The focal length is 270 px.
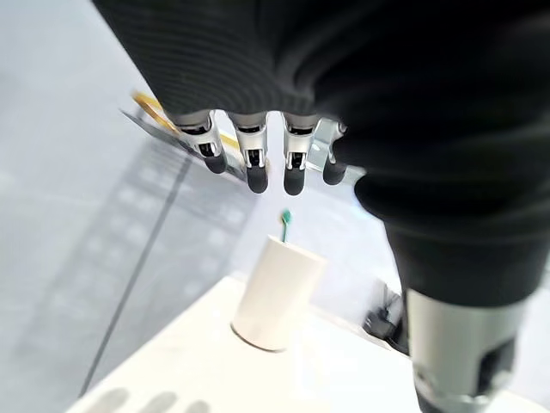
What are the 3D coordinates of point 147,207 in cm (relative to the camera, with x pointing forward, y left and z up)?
(63.3, 31.0, 3.5)

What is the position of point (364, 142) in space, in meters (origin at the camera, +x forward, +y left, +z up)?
(0.060, -0.019, 0.018)

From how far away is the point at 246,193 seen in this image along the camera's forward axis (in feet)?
2.081

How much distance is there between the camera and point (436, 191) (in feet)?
0.187

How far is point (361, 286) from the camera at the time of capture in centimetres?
62.1

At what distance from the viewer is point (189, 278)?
0.625 metres

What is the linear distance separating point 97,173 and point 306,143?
2.192 ft

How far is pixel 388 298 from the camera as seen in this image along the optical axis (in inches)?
24.35

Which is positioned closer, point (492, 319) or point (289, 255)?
point (492, 319)

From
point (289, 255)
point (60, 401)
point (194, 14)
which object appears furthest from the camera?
point (60, 401)

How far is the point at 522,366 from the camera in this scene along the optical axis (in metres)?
0.609

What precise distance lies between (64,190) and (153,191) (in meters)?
0.209

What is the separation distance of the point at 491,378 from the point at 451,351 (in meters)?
0.016

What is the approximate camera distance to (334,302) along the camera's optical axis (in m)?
0.620

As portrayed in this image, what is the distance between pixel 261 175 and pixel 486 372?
0.153 metres

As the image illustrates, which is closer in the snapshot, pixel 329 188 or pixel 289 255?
pixel 289 255

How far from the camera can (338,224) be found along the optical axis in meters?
0.630

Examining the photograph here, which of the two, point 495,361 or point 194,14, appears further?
point 495,361

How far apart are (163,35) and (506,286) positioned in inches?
3.82

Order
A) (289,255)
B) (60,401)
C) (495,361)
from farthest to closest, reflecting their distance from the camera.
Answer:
(60,401)
(289,255)
(495,361)

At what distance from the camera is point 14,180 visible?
0.637m

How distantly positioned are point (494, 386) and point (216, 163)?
163 mm

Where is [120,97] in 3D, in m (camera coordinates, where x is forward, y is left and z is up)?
(0.647, 0.379, 0.298)
